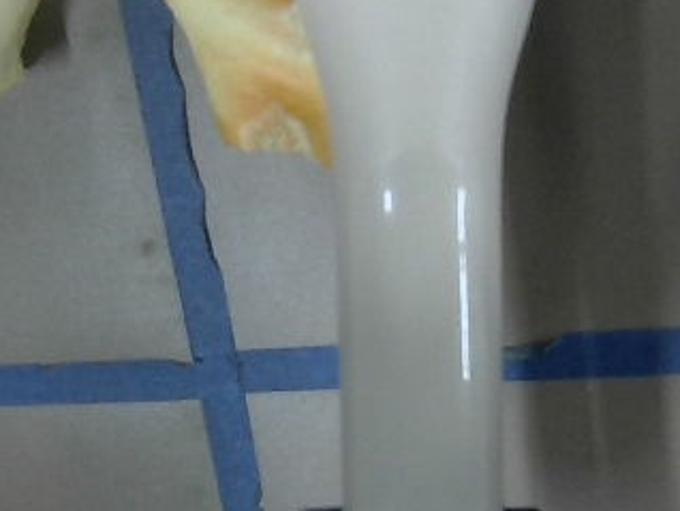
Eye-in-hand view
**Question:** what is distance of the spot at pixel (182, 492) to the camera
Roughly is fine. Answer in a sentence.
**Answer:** From the viewpoint of this photo, the spot at pixel (182, 492) is 222 millimeters away.

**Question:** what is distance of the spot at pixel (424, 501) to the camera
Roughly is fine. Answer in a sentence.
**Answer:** From the viewpoint of this photo, the spot at pixel (424, 501) is 140 millimeters away.

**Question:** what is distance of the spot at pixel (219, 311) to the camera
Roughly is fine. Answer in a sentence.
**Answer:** From the viewpoint of this photo, the spot at pixel (219, 311) is 204 millimeters away.

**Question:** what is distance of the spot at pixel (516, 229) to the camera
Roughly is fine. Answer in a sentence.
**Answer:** From the viewpoint of this photo, the spot at pixel (516, 229) is 186 millimeters away.

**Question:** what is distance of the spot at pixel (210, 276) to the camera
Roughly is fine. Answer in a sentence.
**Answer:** From the viewpoint of this photo, the spot at pixel (210, 276) is 202 millimeters away.

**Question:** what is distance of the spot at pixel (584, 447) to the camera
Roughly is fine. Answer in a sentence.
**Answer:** From the viewpoint of this photo, the spot at pixel (584, 447) is 200 millimeters away.

